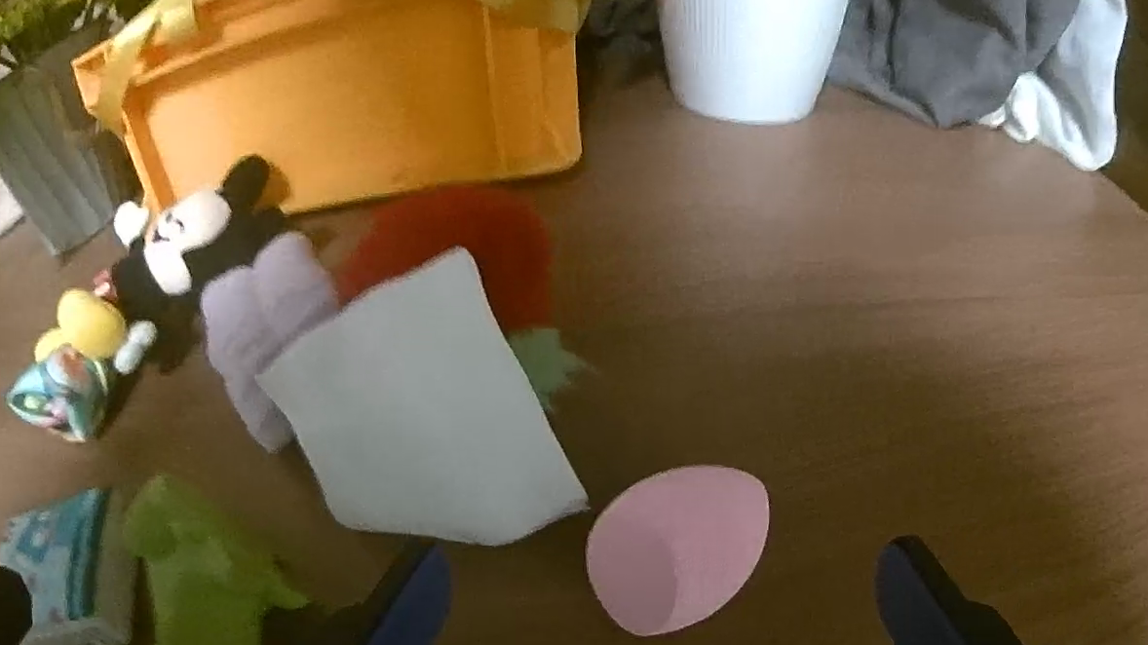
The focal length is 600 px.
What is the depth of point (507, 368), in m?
0.160
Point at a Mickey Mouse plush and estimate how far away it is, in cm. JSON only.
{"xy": [212, 233], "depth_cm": 21.0}
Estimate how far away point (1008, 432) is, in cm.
19.7
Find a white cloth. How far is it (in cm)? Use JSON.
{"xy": [407, 400], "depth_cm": 15.0}
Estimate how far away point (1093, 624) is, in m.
0.142
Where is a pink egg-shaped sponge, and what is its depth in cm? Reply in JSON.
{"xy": [683, 537], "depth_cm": 14.1}
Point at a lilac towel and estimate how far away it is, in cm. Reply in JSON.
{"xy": [255, 308], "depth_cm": 17.3}
